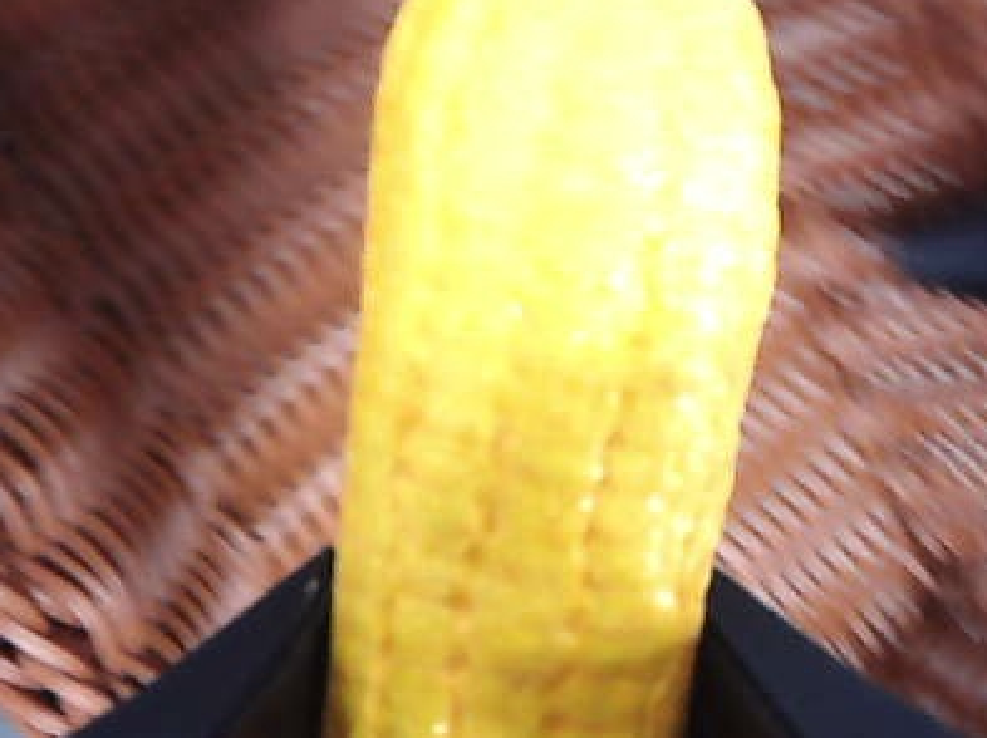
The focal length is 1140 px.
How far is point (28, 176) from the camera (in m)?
0.222
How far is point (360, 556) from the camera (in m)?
0.099
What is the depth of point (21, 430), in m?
0.206
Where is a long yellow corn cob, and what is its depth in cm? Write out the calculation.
Location: (573, 237)
Edges: (352, 412), (737, 445)
Size in the image = √((737 - 352)² + (445 - 412)²) = 386 px
True size ≈ 3.3 cm
Distance from the camera = focal length × true size / size in the image = 1140 × 3.3 / 386 = 9.7 cm
